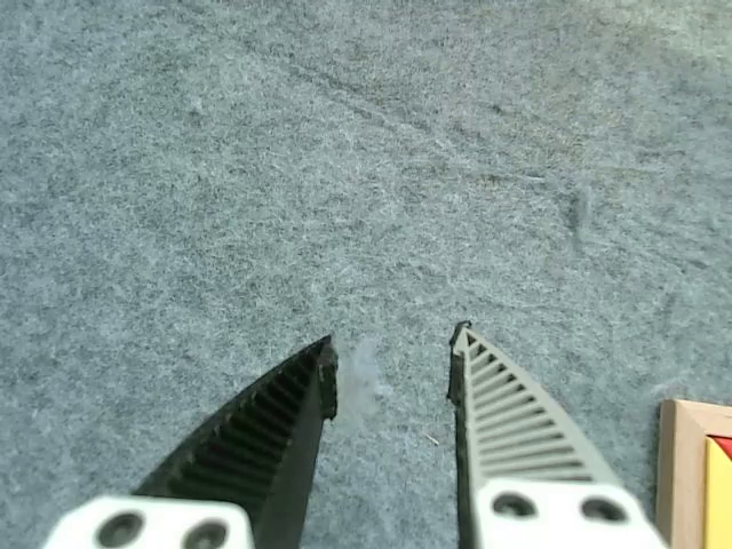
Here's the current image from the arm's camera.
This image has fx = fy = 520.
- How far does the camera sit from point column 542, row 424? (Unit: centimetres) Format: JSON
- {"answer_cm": 9.5}
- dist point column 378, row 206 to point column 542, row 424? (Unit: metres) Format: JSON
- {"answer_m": 0.103}
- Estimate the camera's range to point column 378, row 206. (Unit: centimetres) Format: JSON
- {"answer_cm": 18.0}
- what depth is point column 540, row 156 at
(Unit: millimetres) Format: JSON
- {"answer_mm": 184}
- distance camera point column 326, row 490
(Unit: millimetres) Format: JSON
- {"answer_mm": 161}
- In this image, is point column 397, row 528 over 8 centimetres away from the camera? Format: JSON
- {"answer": true}
